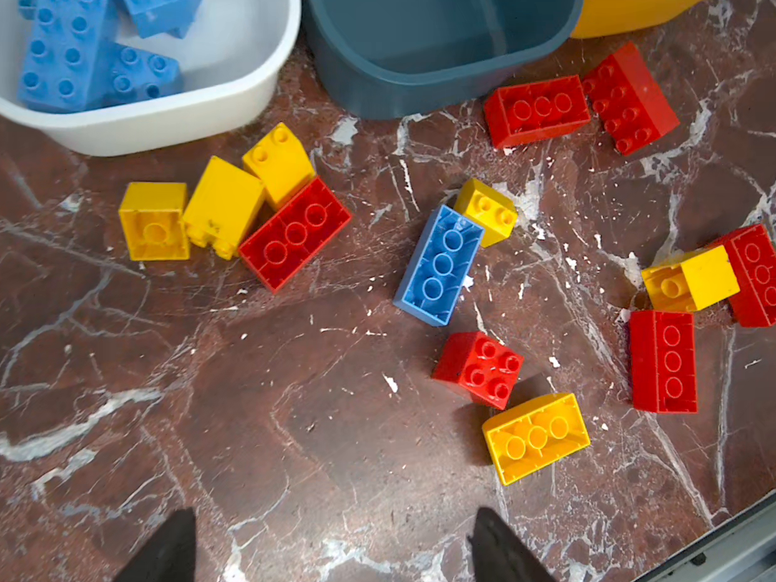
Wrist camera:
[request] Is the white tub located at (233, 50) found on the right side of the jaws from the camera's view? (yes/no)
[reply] No.
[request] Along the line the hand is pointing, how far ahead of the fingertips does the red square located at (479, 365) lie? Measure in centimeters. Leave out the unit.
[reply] 13.5
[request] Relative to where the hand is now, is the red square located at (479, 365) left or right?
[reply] right
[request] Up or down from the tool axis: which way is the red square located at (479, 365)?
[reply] down
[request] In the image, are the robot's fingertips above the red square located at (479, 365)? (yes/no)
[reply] No.
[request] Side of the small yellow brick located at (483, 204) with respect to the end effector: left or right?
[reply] right
